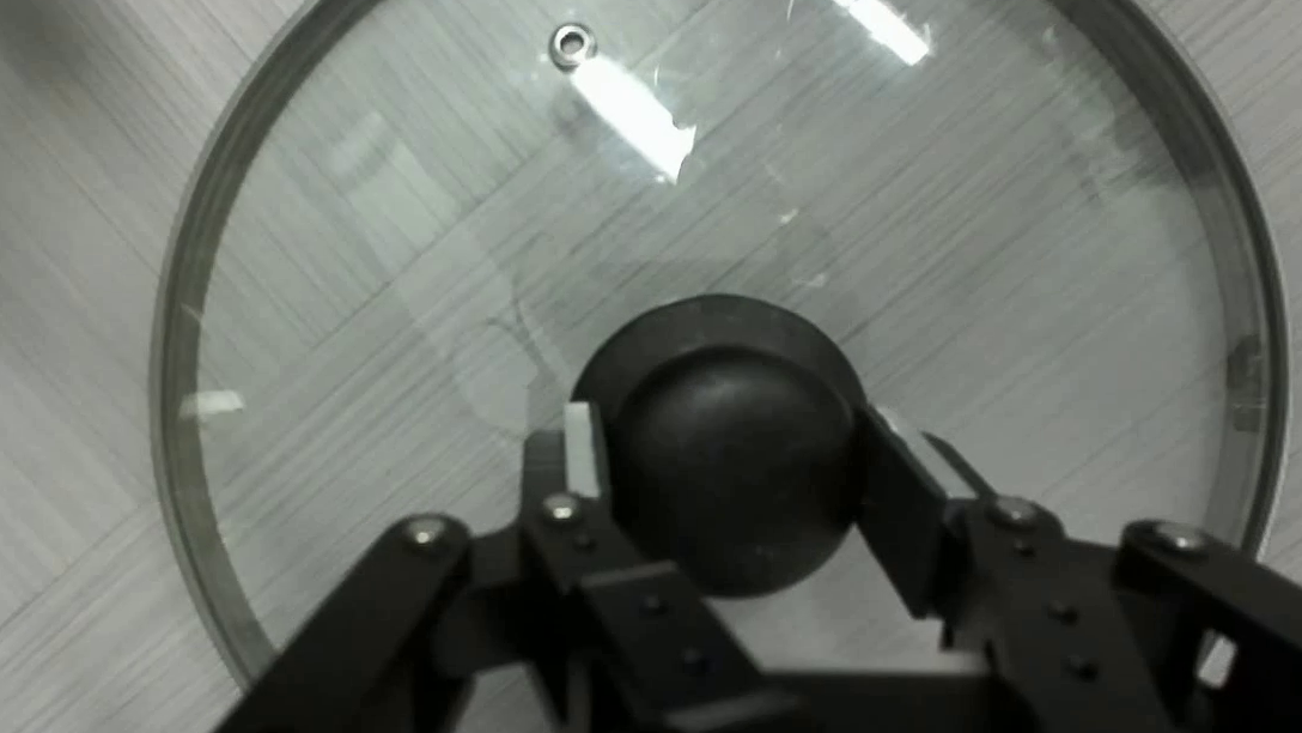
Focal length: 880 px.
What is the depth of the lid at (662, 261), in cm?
19.5
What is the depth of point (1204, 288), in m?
0.194
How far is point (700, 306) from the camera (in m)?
0.173
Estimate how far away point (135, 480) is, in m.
0.216
